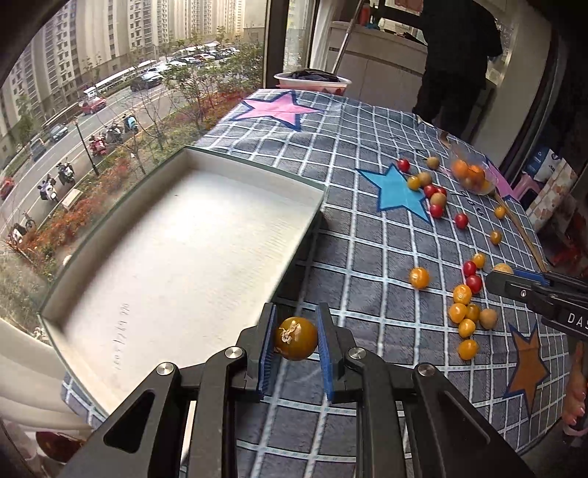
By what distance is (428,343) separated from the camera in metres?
0.181

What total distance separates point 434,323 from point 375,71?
64.57 inches

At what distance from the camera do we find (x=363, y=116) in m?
0.466

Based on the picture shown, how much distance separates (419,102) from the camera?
0.995 m

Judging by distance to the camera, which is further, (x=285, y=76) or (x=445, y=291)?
(x=285, y=76)

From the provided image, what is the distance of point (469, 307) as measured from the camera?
0.189 metres

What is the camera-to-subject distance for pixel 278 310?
0.191 metres

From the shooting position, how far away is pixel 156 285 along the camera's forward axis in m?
0.184

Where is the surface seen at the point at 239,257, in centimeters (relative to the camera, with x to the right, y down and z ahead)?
(-5.5, 0.6, 21.2)

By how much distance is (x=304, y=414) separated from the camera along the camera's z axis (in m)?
0.142

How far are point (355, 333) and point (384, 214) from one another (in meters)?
0.158

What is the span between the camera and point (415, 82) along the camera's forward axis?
41.89 inches

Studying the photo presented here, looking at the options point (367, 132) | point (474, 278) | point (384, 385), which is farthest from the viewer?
point (367, 132)

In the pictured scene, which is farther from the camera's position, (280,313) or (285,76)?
(285,76)

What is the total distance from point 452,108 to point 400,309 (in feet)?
4.450

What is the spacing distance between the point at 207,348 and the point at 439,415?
0.165 m

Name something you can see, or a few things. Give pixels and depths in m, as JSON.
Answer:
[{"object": "orange tomato", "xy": [297, 338], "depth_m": 0.102}, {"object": "tray", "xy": [176, 265], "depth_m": 0.199}]

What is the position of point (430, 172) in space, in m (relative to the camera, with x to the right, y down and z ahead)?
(0.249, -0.147, 0.351)
